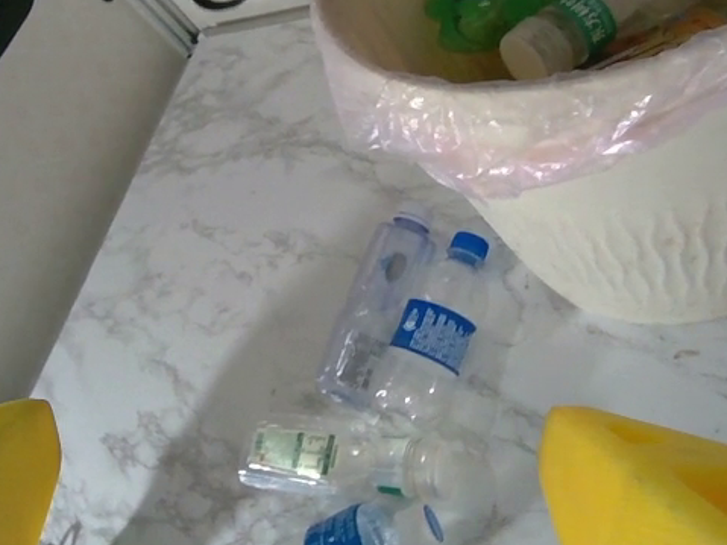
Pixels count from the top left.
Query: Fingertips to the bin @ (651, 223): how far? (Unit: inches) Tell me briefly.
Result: About 9.9 inches.
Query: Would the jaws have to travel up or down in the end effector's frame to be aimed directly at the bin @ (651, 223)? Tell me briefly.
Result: It's down.
